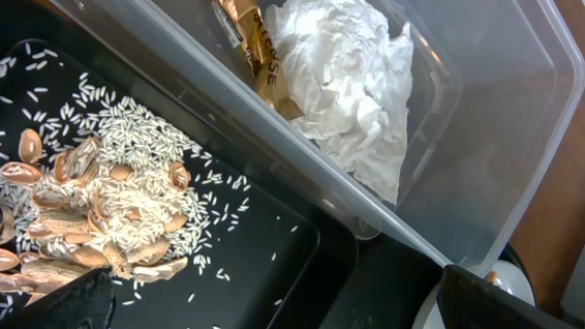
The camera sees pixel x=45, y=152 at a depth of 19.4 centimeters.
